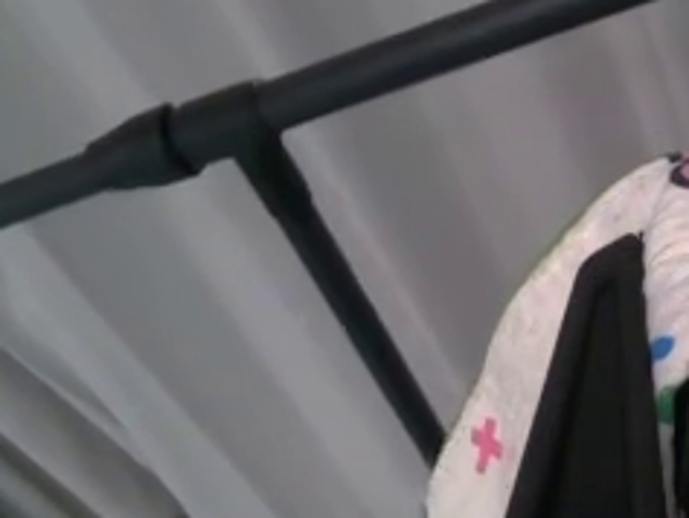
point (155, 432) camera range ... 1.52 m
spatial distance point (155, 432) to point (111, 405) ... 0.07 m
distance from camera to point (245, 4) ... 1.10 m
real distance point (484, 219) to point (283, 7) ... 0.37 m
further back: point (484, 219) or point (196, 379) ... Point (196, 379)
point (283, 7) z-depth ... 1.10 m
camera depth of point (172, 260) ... 1.36 m
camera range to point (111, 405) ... 1.50 m
